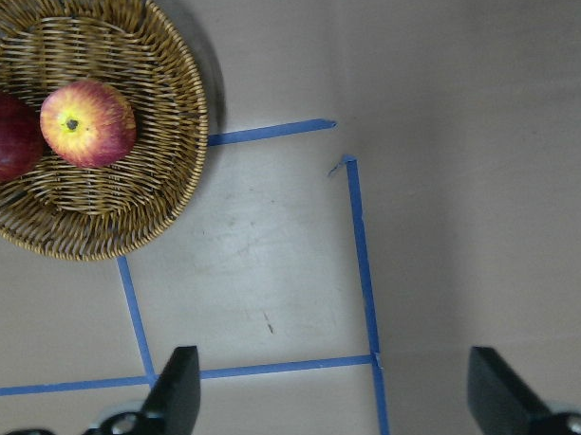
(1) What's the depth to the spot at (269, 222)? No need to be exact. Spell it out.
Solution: Four hundred twenty-four millimetres
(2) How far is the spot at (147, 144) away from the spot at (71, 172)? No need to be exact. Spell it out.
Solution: Eighty-two millimetres
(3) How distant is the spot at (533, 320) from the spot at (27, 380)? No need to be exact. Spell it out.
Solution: Five hundred thirty-nine millimetres
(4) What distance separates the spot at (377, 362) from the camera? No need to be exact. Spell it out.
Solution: Four hundred fifty-three millimetres
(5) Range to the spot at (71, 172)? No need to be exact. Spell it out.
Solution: Four hundred twenty millimetres
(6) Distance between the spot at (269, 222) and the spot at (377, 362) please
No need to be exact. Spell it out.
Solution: One hundred eighty-four millimetres
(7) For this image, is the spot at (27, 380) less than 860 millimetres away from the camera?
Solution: Yes
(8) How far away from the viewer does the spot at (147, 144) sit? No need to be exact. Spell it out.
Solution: Four hundred six millimetres
